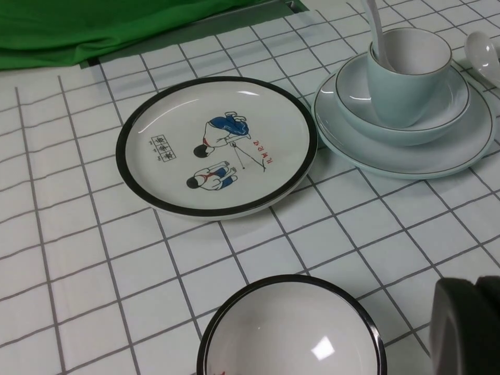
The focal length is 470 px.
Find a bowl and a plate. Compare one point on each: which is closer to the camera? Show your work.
Bowl: pixel (291, 328), depth ≈ 32.7 cm
Plate: pixel (217, 142), depth ≈ 46.8 cm
Depths: 32.7 < 46.8
Answer: bowl
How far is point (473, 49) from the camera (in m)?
0.540
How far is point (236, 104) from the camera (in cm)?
50.2
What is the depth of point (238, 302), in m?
0.309
